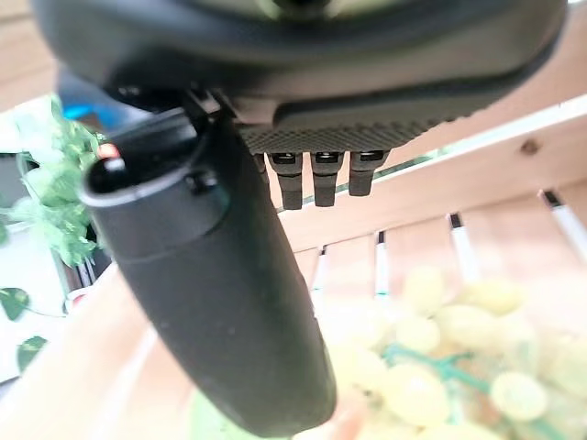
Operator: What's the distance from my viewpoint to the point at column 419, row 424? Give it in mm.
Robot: 148 millimetres
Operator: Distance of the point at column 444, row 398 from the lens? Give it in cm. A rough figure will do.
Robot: 15 centimetres
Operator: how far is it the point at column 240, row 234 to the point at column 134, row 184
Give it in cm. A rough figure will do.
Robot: 3 centimetres
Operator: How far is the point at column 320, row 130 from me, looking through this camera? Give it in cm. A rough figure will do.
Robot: 7 centimetres
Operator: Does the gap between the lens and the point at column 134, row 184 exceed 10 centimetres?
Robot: nope
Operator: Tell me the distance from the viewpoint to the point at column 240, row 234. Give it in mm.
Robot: 77 millimetres
